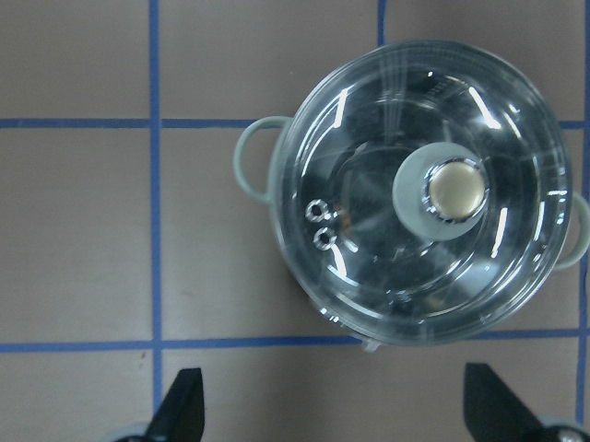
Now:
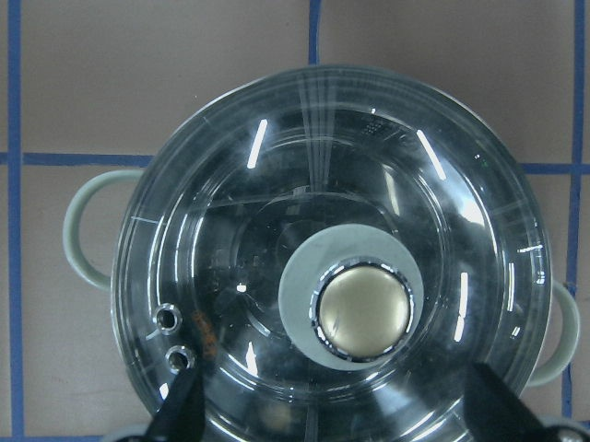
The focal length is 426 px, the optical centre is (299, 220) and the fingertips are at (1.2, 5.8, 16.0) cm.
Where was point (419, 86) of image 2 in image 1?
[478, 51]
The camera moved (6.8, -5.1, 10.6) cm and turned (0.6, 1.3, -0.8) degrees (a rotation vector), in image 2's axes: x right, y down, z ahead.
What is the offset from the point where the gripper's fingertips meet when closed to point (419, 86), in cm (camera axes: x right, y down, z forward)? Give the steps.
Same point in image 1: (478, 51)
Lens distortion: small
With the camera's turn undone = (478, 51) rotated by (-0.6, -1.3, 0.8) degrees = (468, 60)
Disparity in x = 468 - 419 = 49 px
Pixels from centre = 468 - 299 = 169 px
Depth = (focal length * move right - pixels from centre * move ahead) / disparity = (426 * 6.8 - 169 * 10.6) / 49 = (2896.8 - 1791.4) / 49 = 1105.4 / 49 = 22.6 cm
Right of the camera = (x - centre x) * depth / focal length = (419 - 299) * 22.6 / 426 = 6.4 cm
Down from the camera = (y - centre y) * depth / focal length = (86 - 220) * 22.6 / 426 = -7.1 cm
Offset = (right, down, depth) - fingertips = (6.4, -7.1, 22.6) - (1.2, 5.8, 16.0) = (5.2, -12.9, 6.6) cm
Between the fingers? no
